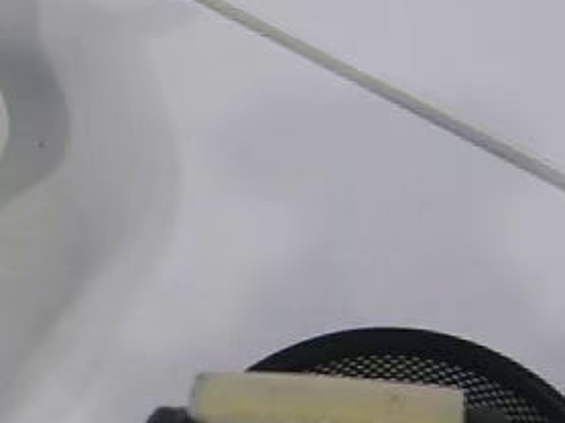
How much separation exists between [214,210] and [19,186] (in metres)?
0.066

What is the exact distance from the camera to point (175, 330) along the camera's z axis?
298 mm

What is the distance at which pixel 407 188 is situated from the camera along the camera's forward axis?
1.038 ft

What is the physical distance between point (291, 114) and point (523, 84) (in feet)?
0.260

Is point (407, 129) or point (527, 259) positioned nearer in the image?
point (527, 259)

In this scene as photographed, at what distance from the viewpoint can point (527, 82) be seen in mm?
336

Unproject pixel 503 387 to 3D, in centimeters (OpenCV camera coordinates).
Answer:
(3.9, 3.1, 17.6)

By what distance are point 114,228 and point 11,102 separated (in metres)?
0.067

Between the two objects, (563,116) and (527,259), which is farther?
(563,116)

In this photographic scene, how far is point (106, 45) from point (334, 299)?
0.435ft

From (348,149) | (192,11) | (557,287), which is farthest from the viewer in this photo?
(192,11)

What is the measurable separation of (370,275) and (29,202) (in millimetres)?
114

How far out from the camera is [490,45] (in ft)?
1.136

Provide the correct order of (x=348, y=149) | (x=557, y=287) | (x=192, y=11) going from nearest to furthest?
1. (x=557, y=287)
2. (x=348, y=149)
3. (x=192, y=11)

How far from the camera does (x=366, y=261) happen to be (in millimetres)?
303

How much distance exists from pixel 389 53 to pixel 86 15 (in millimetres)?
112

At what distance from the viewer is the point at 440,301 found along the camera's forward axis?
29.3 cm

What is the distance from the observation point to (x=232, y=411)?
0.110 meters

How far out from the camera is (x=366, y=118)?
0.333 meters

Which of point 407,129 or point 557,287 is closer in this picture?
point 557,287

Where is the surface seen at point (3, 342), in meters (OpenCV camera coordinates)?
(-0.083, 0.039, 0.301)

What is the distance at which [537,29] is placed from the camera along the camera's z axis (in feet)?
1.143

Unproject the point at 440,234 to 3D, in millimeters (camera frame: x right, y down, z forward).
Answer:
(49, 7, 306)
